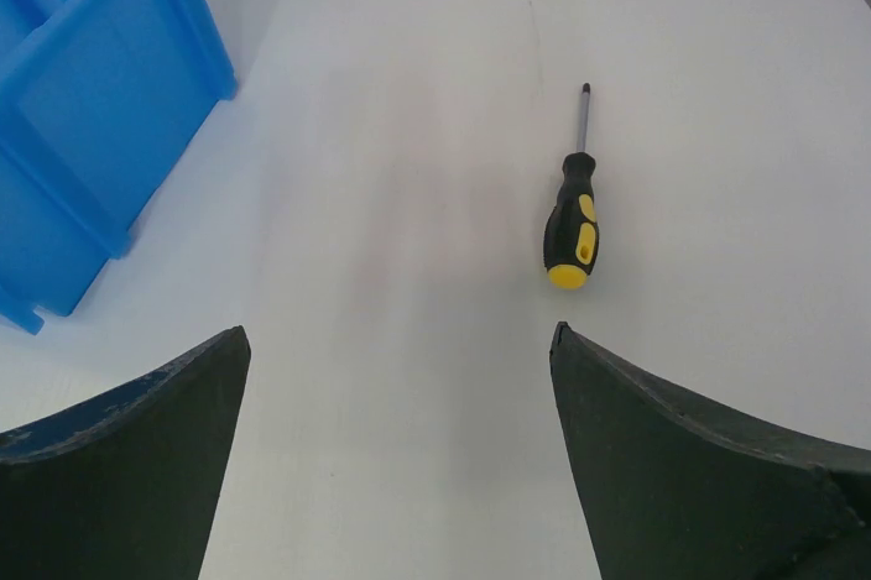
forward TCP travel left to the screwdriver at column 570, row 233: 0.098 metres
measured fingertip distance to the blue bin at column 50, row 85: 0.212 metres
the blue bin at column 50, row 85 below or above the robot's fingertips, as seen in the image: above
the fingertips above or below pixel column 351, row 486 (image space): above
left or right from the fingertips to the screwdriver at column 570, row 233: right
